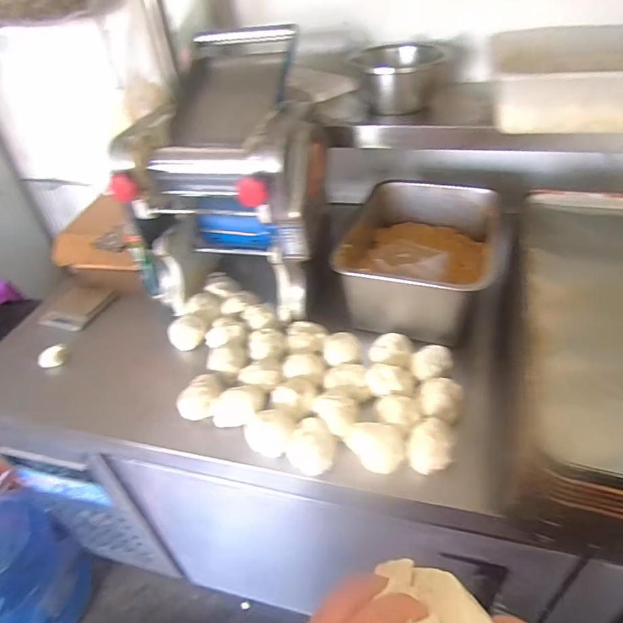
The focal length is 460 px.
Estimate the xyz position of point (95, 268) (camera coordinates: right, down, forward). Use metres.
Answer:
(-0.490, -0.097, 1.039)

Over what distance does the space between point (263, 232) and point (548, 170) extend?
757 millimetres

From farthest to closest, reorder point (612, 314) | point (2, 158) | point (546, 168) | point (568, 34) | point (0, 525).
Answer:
1. point (2, 158)
2. point (546, 168)
3. point (0, 525)
4. point (568, 34)
5. point (612, 314)

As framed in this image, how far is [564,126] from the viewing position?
706 mm

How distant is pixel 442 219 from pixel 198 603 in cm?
119.3

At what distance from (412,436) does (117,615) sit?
3.699 feet

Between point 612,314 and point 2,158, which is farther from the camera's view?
point 2,158

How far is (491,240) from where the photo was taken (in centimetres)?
86.6

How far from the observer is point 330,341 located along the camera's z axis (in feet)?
2.609

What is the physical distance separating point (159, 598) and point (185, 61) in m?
1.358

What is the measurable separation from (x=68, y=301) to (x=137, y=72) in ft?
1.644

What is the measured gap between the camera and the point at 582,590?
791 millimetres

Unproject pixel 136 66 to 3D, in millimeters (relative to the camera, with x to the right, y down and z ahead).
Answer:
(-320, -449, 839)

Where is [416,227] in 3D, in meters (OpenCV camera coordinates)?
(0.224, -0.178, 0.977)

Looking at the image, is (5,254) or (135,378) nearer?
(135,378)

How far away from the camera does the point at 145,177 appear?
2.389 ft

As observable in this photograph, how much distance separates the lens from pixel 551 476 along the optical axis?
45.5 centimetres

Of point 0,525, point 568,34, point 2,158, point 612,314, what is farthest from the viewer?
point 2,158

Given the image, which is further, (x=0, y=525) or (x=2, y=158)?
(x=2, y=158)

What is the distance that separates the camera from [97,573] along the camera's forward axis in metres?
1.290

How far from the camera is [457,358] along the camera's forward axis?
851 millimetres

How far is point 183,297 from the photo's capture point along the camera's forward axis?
0.897 metres

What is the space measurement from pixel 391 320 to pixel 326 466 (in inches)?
11.61
